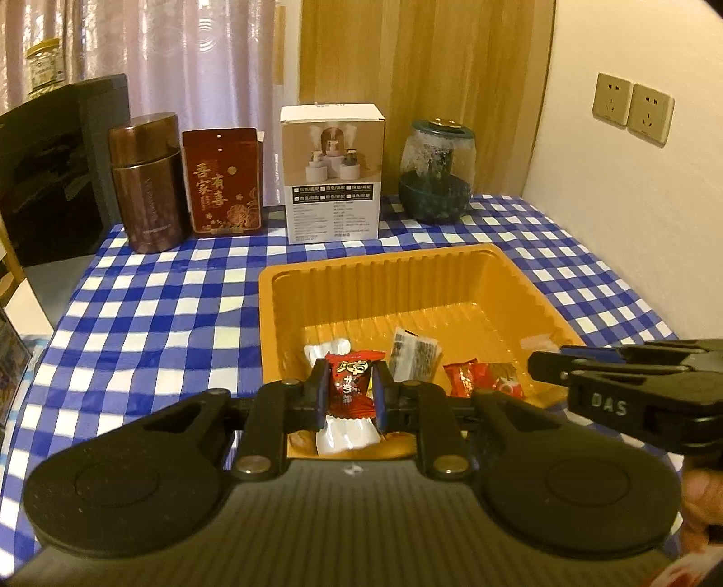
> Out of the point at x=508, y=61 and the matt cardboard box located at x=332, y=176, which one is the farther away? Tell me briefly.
The point at x=508, y=61.
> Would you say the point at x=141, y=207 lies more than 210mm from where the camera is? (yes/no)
Yes
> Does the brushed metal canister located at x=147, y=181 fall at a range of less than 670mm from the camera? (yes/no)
Yes
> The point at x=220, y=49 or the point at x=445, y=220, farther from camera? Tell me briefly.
The more distant is the point at x=220, y=49.
